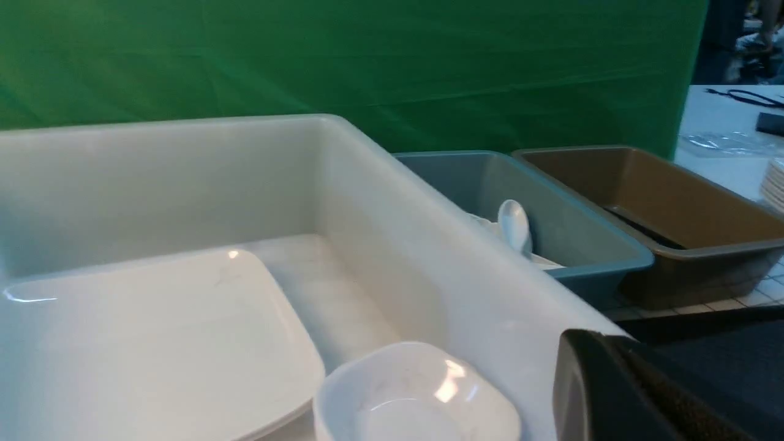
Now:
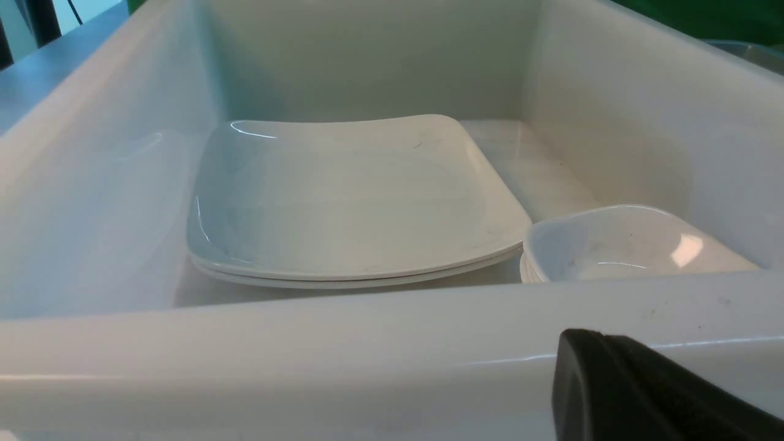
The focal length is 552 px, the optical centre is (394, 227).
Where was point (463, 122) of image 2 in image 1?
[263, 248]
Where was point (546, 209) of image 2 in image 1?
[343, 336]
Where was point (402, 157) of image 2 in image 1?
[203, 300]
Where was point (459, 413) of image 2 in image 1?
out of view
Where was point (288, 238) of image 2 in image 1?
[82, 428]
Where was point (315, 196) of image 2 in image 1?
[110, 366]
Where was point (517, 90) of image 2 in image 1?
[310, 211]
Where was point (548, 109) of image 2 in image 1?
[339, 229]
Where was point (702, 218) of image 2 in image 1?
[460, 345]
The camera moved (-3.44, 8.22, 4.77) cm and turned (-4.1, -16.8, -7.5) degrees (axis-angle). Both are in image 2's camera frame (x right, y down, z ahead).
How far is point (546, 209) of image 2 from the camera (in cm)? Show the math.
Match in image 1: (343, 336)
Lens distortion: small
Corrected for the turn = (343, 336) rotated by (4.1, 16.8, 7.5) degrees = (494, 300)
Shift in y = 300 − 209 = 91 px
Pixels from centre = 300 − 227 = 73 px
Depth = (focal length × move down − pixels from centre × move ahead) / shift = (552 × 8.22 − 73 × 4.77) / 91 = (4537.44 − 348.21) / 91 = 4189.23 / 91 = 46.0 cm
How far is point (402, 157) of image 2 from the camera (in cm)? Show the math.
Match in image 1: (203, 300)
Lens distortion: small
Corrected for the turn = (203, 300) rotated by (4.1, 16.8, 7.5) degrees = (367, 243)
Shift in y = 243 − 157 = 86 px
Pixels from centre = 243 − 227 = 16 px
Depth = (focal length × move down − pixels from centre × move ahead) / shift = (552 × 8.22 − 16 × 4.77) / 86 = (4537.44 − 76.32) / 86 = 4461.12 / 86 = 51.9 cm
